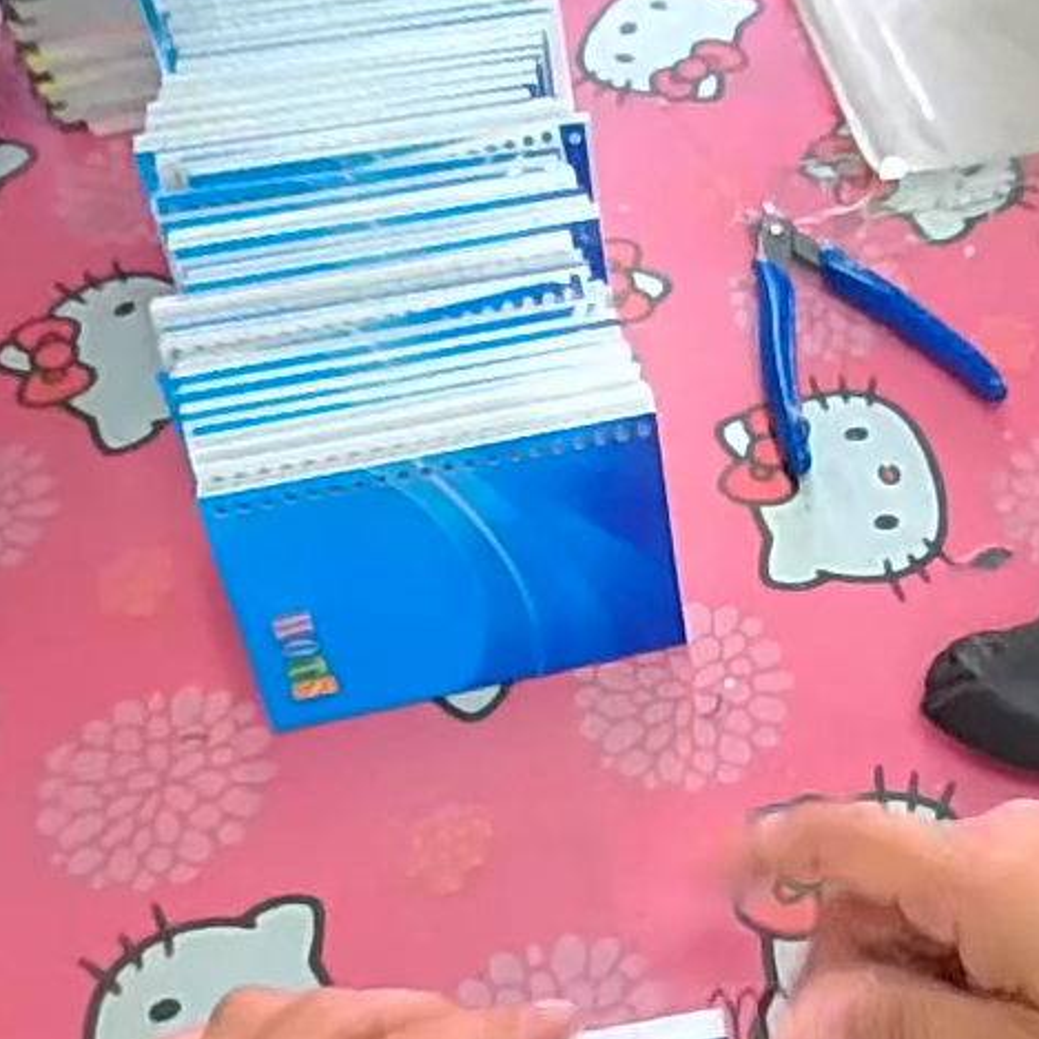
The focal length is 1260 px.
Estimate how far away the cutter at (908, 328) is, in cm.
47.3
